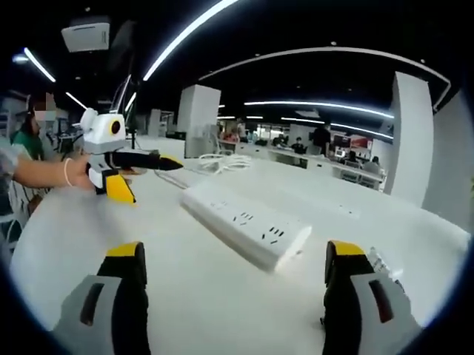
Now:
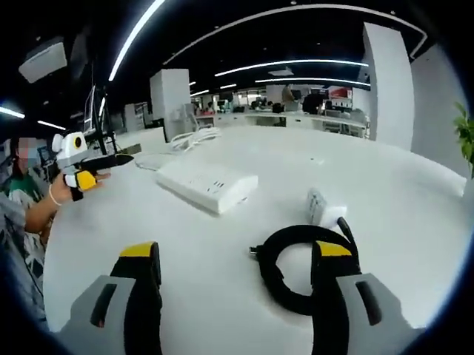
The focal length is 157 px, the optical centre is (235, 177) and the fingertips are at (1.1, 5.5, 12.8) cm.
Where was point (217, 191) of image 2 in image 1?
[275, 241]
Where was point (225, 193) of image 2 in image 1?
[288, 247]
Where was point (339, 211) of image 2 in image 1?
[398, 275]
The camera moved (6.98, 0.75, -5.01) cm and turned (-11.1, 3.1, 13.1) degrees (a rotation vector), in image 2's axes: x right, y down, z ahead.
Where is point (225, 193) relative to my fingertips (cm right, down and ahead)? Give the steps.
Same point in image 1: (288, 247)
Lens distortion: too large to triangulate
Estimated depth ≈ 20.4 cm
Right of the camera = (x − centre x) × depth / focal length = (225 − 235) × 20.4 / 157 = -1.3 cm
Down from the camera = (y − centre y) × depth / focal length = (193 − 177) × 20.4 / 157 = 2.1 cm
From the fingertips = (right, down, depth) − fingertips = (-1.3, 2.1, 20.4) − (1.1, 5.5, 12.8) = (-2.4, -3.4, 7.6) cm
Would the fingertips close on that exact spot? no
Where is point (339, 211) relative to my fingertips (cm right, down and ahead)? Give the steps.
Same point in image 1: (398, 275)
Lens distortion: too large to triangulate
Estimated depth ≈ 13.6 cm
Right of the camera ≈ 11.0 cm
Down from the camera ≈ 3.7 cm
From the fingertips = (right, down, depth) − fingertips = (11.0, 3.7, 13.6) − (1.1, 5.5, 12.8) = (9.9, -1.8, 0.8) cm
Would the fingertips close on that exact spot? no
